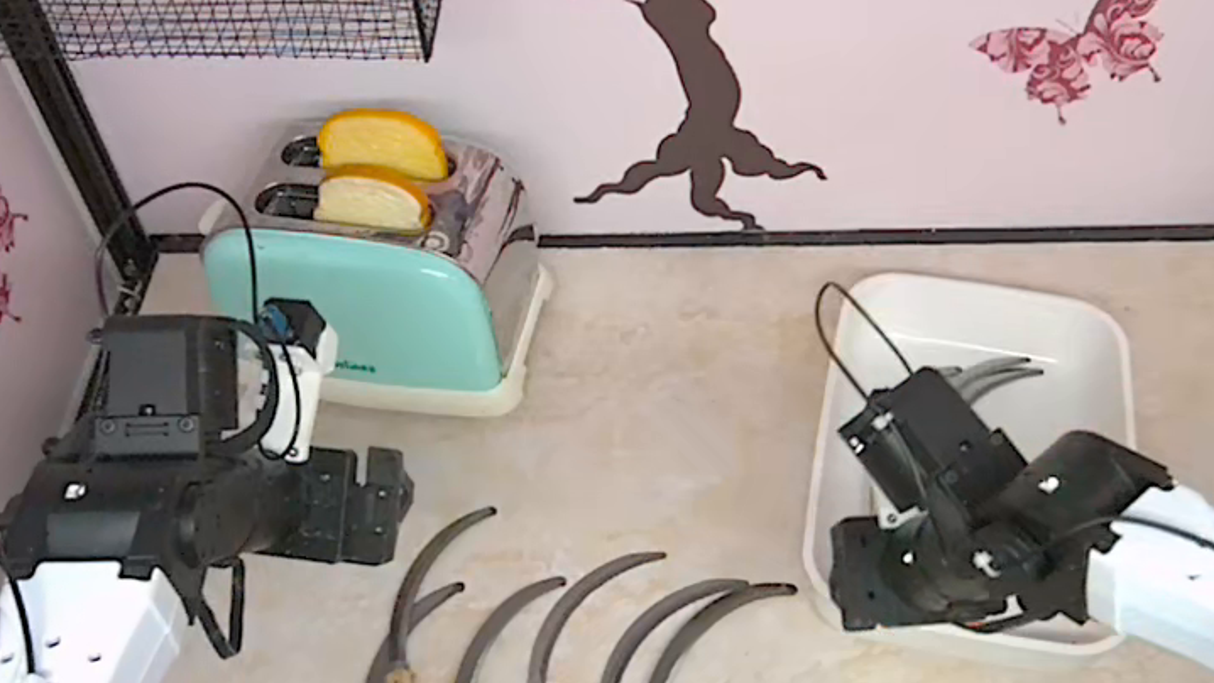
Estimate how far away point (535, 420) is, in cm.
110.2
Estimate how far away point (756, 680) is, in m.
0.936
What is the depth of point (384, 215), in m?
1.002
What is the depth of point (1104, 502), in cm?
57.2
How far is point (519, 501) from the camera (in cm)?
104.9
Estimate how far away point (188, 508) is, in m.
0.537
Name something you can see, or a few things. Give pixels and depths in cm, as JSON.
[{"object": "pale bread slice", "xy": [367, 198], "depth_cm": 99.7}]
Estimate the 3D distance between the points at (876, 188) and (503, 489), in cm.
49.5
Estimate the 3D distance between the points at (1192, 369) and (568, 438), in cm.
58.1
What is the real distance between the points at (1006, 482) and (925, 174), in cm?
67.9
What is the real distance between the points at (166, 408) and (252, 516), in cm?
8.4
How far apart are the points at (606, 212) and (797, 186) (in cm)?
19.6
